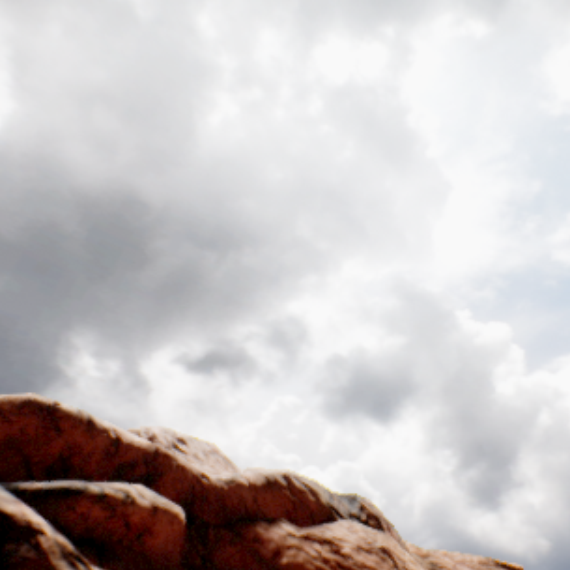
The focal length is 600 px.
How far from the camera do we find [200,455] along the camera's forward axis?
40687 millimetres

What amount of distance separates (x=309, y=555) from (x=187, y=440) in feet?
49.5

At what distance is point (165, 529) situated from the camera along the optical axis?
25830 millimetres

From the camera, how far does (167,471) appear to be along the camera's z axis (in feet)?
97.3

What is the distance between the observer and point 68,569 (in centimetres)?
2068

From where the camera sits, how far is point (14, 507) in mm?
22205

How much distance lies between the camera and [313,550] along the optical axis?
96.2 feet

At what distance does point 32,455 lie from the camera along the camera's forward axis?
27.3 metres

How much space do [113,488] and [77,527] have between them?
1.96 metres

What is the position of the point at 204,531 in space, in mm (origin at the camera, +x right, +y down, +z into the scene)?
(-3379, 11483, 28584)

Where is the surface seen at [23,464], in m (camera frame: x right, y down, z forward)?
(-10.55, 7.61, 27.16)

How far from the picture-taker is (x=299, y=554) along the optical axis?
2870 cm

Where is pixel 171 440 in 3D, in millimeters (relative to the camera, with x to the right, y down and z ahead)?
(-6875, 10168, 40310)

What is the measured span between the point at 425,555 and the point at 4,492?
84.8 ft

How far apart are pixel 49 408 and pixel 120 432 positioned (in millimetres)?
3357

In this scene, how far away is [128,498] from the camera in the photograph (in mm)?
25142
